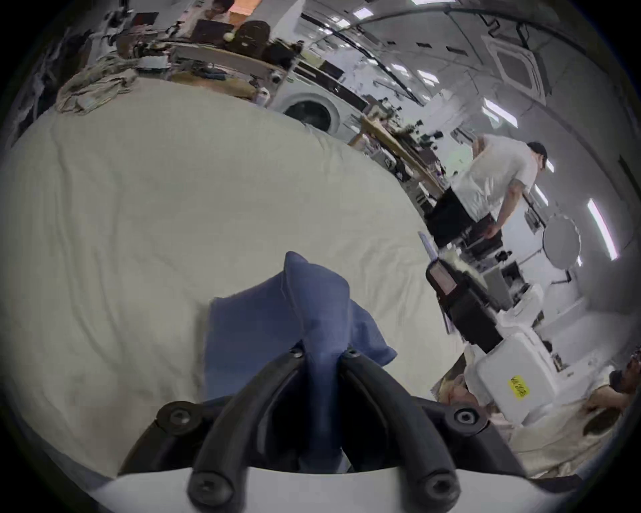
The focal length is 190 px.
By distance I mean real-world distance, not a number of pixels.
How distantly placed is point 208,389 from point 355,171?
0.82m

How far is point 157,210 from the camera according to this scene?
21.2 cm

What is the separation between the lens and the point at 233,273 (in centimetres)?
24.8

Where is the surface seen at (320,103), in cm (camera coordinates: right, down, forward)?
(-0.2, -100.9, 98.5)

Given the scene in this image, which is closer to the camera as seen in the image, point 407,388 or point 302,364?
point 302,364

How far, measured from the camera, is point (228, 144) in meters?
0.38

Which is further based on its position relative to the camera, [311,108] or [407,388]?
[311,108]

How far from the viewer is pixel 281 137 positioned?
1.810 ft

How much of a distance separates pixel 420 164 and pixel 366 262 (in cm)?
157.0

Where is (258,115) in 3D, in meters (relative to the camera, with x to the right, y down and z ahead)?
(-0.237, -0.541, 0.571)

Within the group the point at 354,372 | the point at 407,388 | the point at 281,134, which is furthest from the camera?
the point at 281,134

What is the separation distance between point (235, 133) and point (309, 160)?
0.24 metres

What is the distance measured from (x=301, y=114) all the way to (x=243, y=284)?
1289mm

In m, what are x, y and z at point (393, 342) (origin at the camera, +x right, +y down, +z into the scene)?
(0.157, 0.184, 0.367)

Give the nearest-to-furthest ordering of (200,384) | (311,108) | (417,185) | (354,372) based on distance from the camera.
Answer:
(354,372)
(200,384)
(311,108)
(417,185)

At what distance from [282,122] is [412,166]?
1.32 m

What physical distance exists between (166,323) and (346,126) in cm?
146.9

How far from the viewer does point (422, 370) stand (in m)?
0.38

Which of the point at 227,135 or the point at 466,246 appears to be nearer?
the point at 227,135

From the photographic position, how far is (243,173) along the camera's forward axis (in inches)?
14.06

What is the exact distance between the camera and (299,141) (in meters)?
0.61

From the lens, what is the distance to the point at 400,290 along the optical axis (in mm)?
472

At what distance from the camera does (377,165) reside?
1067mm
